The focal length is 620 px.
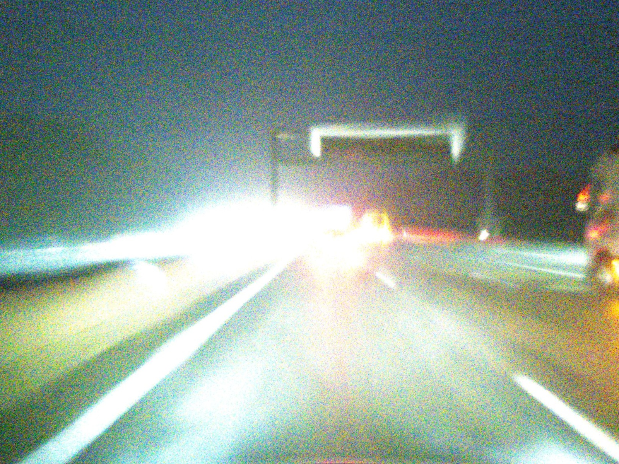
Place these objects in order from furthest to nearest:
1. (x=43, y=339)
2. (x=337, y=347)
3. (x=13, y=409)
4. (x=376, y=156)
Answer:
(x=376, y=156) > (x=337, y=347) > (x=43, y=339) > (x=13, y=409)

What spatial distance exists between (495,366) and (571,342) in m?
2.31

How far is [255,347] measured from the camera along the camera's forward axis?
26.8ft

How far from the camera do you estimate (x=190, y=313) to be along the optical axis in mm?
11360

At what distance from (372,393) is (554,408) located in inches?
65.7

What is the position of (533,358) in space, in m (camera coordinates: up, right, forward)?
(-1.48, 2.74, 7.52)

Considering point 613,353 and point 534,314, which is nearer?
point 613,353

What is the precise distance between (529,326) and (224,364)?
5.41m

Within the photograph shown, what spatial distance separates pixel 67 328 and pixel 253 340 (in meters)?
2.50

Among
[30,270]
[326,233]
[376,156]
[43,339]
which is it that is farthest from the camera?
[376,156]

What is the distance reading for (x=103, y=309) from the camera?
8.48m

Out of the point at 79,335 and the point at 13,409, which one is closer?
the point at 13,409

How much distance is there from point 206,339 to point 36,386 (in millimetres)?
3051

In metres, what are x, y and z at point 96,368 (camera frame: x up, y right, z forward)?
(-1.44, -2.36, 7.05)

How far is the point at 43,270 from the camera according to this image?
11.2 meters

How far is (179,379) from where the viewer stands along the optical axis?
21.0 feet

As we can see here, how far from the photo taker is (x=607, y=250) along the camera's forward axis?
15308 millimetres

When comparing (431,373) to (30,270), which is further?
(30,270)

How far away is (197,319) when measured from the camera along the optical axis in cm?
1074

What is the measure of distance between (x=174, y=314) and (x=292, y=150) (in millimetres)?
43753

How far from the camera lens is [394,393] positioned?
5909 mm

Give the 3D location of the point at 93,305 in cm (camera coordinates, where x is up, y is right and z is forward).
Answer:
(-88, -273, 805)

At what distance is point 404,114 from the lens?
53754mm
